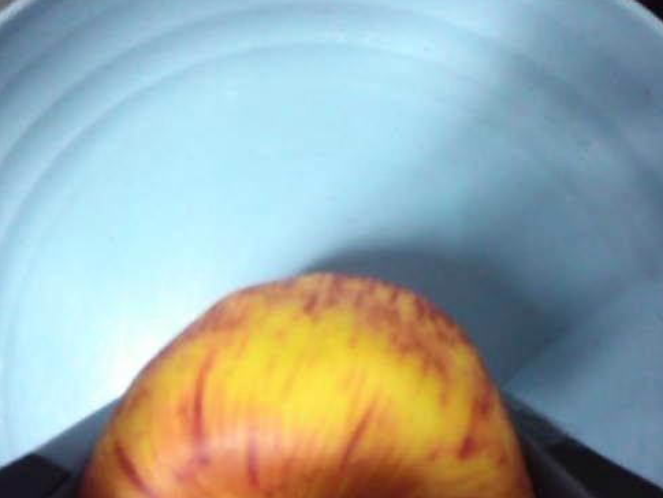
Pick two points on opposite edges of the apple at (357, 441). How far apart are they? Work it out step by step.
Actual size ≈ 5.7 cm
Edges: (99, 441), (516, 441)
Apparent size = 516 - 99 = 417 px
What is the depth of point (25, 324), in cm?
14.0
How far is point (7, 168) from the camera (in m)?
0.134
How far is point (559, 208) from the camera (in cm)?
12.9
